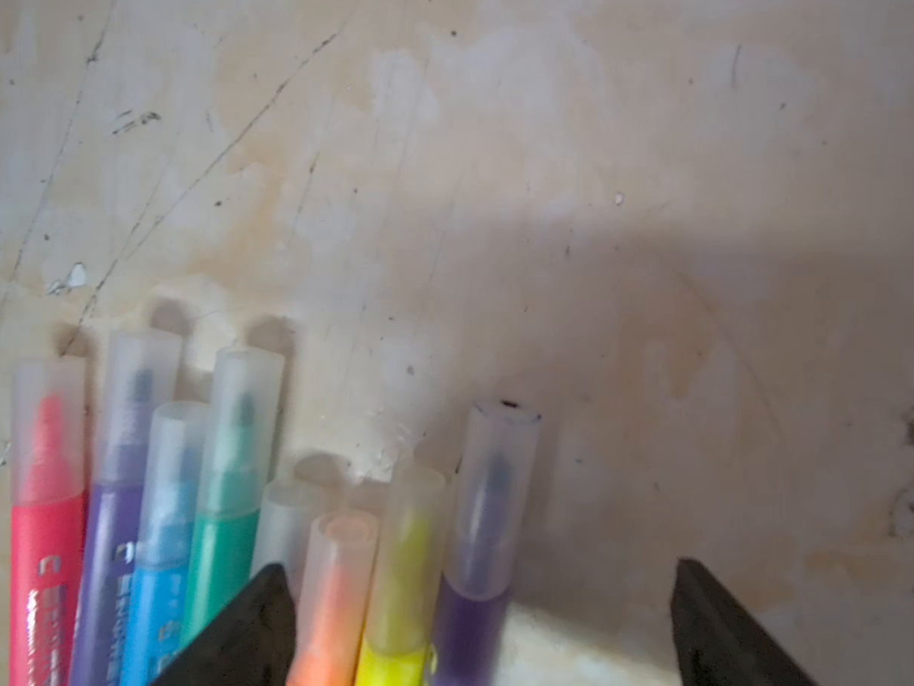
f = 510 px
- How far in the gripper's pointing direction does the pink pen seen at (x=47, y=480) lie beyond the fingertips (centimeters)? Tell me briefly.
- 4cm more.
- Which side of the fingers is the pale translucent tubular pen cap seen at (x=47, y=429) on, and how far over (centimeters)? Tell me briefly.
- About 12cm left, I think.
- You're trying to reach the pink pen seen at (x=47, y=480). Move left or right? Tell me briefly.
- left
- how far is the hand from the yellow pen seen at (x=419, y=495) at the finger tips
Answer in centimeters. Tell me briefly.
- Distance is 3cm.
